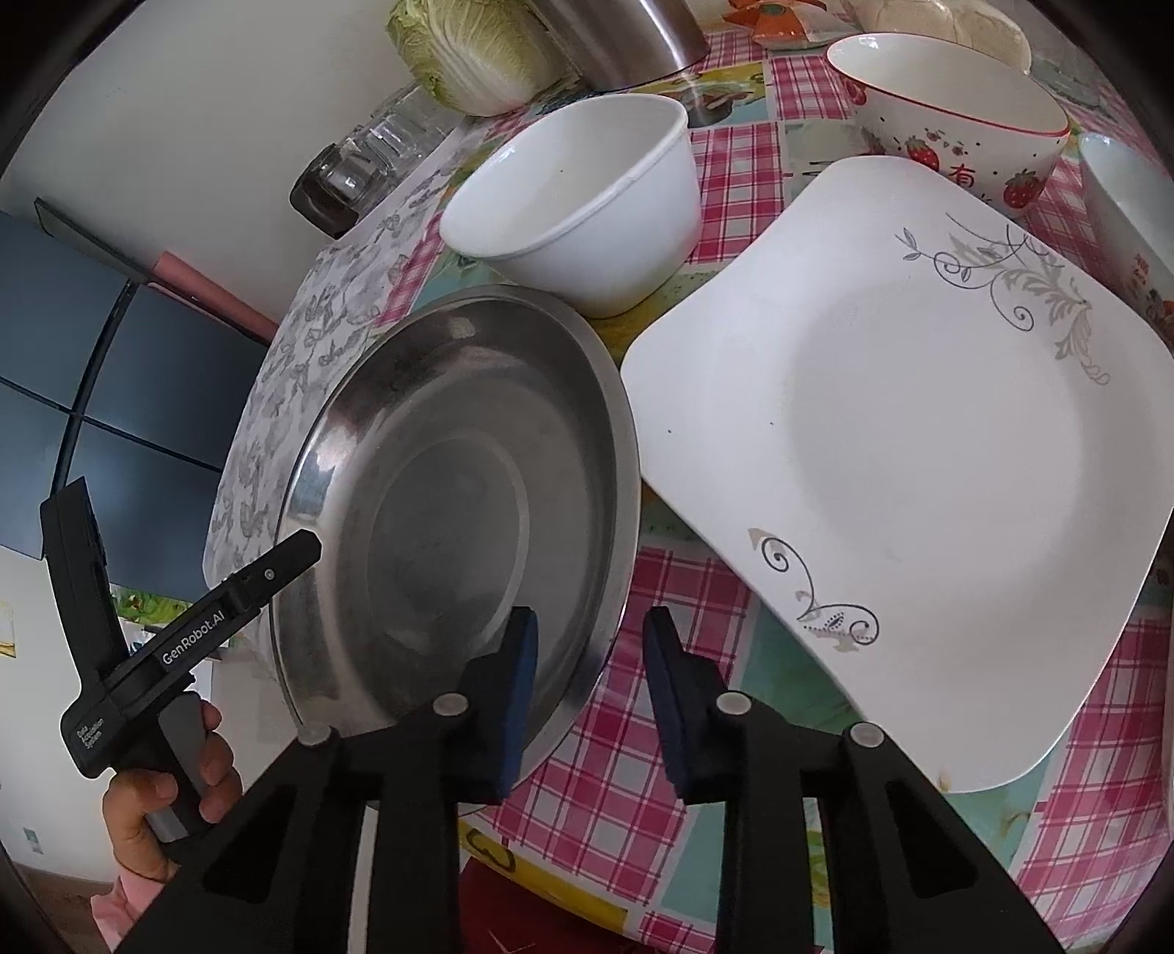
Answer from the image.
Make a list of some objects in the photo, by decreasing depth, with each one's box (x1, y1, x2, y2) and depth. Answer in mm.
stainless steel basin: [271, 286, 640, 777], 201 mm
white bowl: [440, 93, 701, 318], 122 mm

